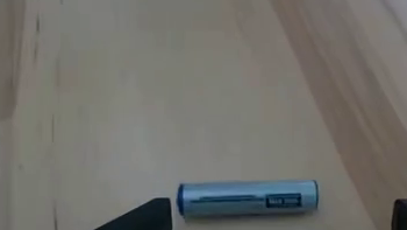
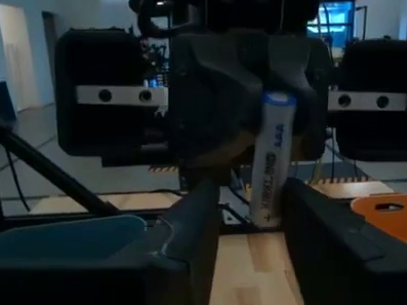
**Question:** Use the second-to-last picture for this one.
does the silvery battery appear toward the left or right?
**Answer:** Right

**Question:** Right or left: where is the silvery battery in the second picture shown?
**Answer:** Right

